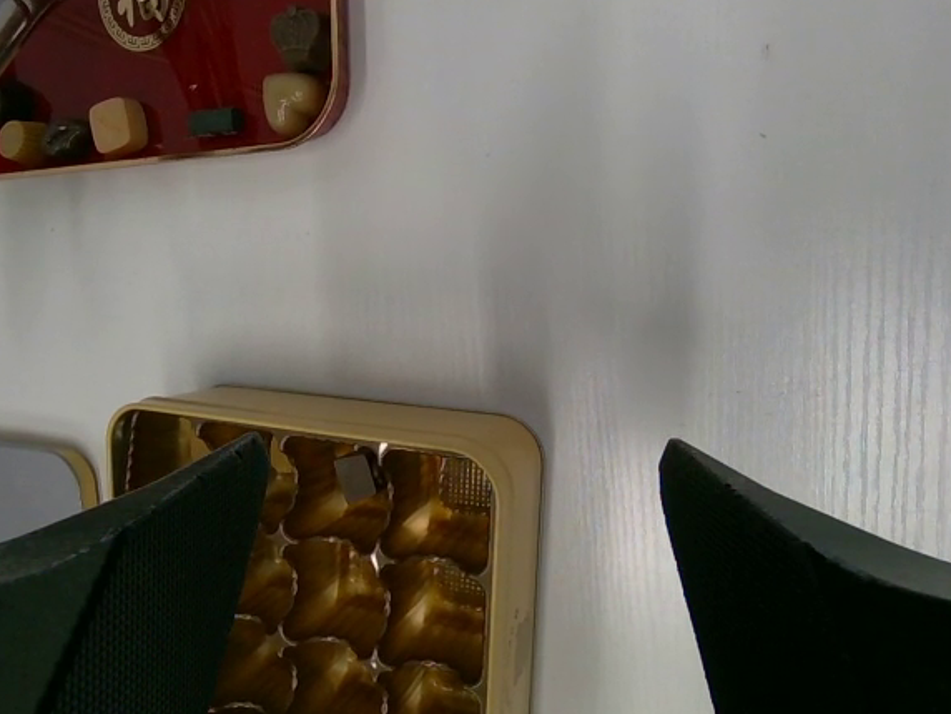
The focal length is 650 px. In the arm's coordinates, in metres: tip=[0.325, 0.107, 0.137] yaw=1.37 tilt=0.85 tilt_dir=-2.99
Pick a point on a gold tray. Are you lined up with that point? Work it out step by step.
Gold tray: at (379, 649)
Spot straight below the gripper: (576, 393)
Offset right in the image ≈ -0.063 m
Offset up in the image ≈ -0.097 m
Image right, in the arm's axes = (cos(yaw), sin(yaw)) = (cos(1.37), sin(1.37)) = (0.199, 0.980)
Image up, in the arm's axes = (-sin(yaw), cos(yaw)) = (-0.980, 0.199)
Move = offset right × image right + offset up × image up = -0.063 × (0.199, 0.980) + (-0.097) × (-0.980, 0.199) = (0.083, -0.081) m
Target = tip + move = (0.325, 0.107) + (0.083, -0.081) = (0.408, 0.026) m
Length of the move = √(0.083² + (-0.081)²) = 0.116 m
Lined up (within 0.02 m)? 0.116 ≥ 0.02, so no
